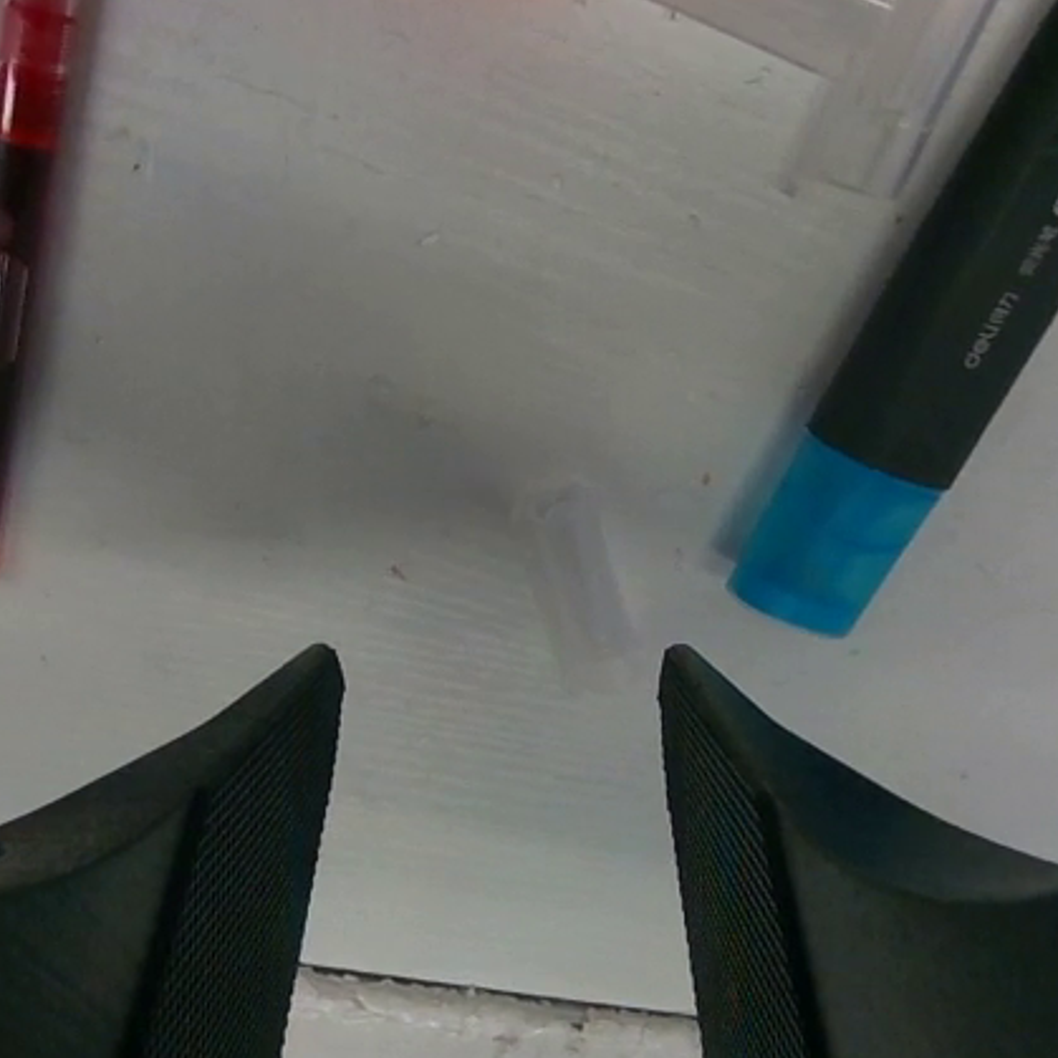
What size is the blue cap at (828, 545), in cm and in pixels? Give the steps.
True size ≈ 3.0 cm
Opposite edges: (788, 619), (872, 467)
Size in pixels = √((872 - 788)² + (619 - 467)²) = 174 px
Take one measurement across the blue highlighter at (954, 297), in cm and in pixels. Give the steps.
True size ≈ 2.4 cm
Opposite edges: (898, 263), (1035, 345)
Size in pixels = √((1035 - 898)² + (345 - 263)²) = 160 px
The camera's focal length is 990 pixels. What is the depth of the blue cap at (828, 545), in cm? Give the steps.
Distance = focal length · true size / size in pixels = 990 · 3.0 / 174 = 17.1 cm
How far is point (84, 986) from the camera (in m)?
0.07
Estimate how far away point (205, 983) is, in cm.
9.2
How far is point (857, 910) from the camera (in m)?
0.06
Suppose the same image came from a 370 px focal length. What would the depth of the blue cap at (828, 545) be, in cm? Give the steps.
Distance = focal length · true size / size in pixels = 370 · 3.0 / 174 = 6.4 cm
